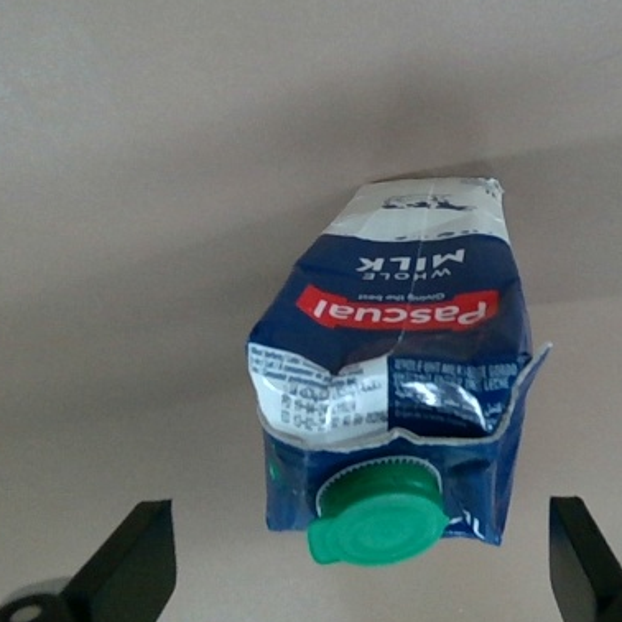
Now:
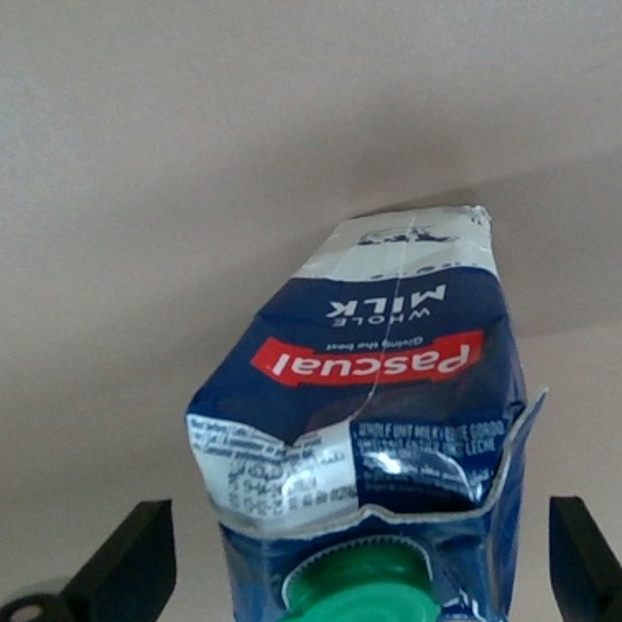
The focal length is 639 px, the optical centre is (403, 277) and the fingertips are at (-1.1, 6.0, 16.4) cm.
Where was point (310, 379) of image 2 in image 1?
[345, 322]
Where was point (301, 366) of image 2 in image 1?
[337, 311]
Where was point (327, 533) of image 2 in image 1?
[362, 449]
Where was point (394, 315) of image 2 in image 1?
[417, 272]
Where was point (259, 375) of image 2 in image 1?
[303, 316]
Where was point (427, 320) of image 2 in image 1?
[447, 278]
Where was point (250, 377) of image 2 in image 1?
[296, 317]
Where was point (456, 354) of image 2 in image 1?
[474, 309]
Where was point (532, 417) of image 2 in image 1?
[537, 366]
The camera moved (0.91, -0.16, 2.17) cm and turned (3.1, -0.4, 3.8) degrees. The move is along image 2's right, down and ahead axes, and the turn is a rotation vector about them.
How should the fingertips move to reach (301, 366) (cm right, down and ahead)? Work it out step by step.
Same point in image 1: (337, 311)
Lens distortion: small
Without the rotation = (337, 311) rotated by (-3.1, 0.4, -3.8) degrees = (345, 350)
Parallax in x = 345 - 301 = 44 px
Pixels from centre = 345 - 403 = -58 px
Depth = (focal length * move right - pixels from centre * move ahead) / parallax = (639 * 0.91 - (-58) * 2.17) / 44 = (581.49 - (-125.86)) / 44 = 707.35 / 44 = 16.1 cm
Right of the camera = (x - centre x) * depth / focal length = (301 - 403) * 16.1 / 639 = -2.6 cm
Down from the camera = (y - centre y) * depth / focal length = (366 - 277) * 16.1 / 639 = 2.2 cm
From the fingertips = (right, down, depth) - fingertips = (-2.6, 2.2, 16.1) - (-1.1, 6.0, 16.4) = (-1.5, -3.8, -0.3) cm
Between the fingers? no
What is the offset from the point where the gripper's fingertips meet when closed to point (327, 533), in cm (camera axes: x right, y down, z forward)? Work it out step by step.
Same point in image 1: (362, 449)
Lens distortion: small
Without the rotation = (362, 449) rotated by (-3.1, 0.4, -3.8) degrees = (379, 489)
Parallax in x = 379 - 327 = 52 px
Pixels from centre = 379 - 403 = -24 px
Depth = (focal length * move right - pixels from centre * move ahead) / parallax = (639 * 0.91 - (-24) * 2.17) / 52 = (581.49 - (-52.08)) / 52 = 633.57 / 52 = 12.2 cm
Right of the camera = (x - centre x) * depth / focal length = (327 - 403) * 12.2 / 639 = -1.5 cm
Down from the camera = (y - centre y) * depth / focal length = (533 - 277) * 12.2 / 639 = 4.9 cm
From the fingertips = (right, down, depth) - fingertips = (-1.5, 4.9, 12.2) - (-1.1, 6.0, 16.4) = (-0.4, -1.1, -4.2) cm
Between the fingers? maybe
